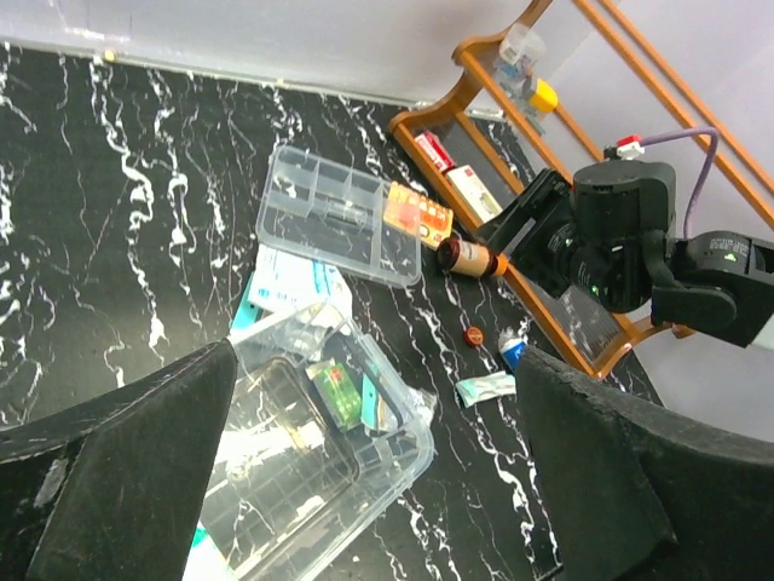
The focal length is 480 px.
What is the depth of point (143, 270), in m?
0.457
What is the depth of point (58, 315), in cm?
40.3
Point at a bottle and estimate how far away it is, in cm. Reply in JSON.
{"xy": [461, 257], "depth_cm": 63.1}
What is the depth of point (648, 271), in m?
0.366
